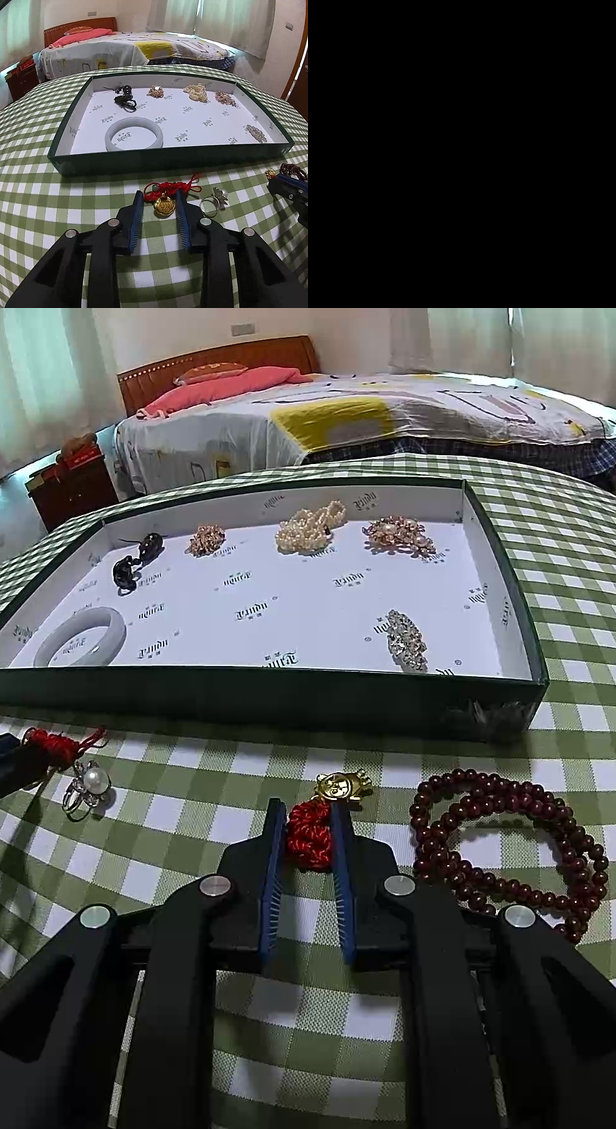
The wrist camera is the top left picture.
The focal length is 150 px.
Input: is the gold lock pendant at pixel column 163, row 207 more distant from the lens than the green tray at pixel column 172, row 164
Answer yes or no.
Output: No.
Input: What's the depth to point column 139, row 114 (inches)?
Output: Around 8.3 in.
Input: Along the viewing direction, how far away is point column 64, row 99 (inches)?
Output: Point column 64, row 99 sits about 9.9 in away.
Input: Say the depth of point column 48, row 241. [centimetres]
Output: Maybe 8.9 cm.
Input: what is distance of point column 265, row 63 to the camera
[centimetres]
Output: That's 100.5 cm.
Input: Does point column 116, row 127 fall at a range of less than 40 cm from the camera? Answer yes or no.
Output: Yes.
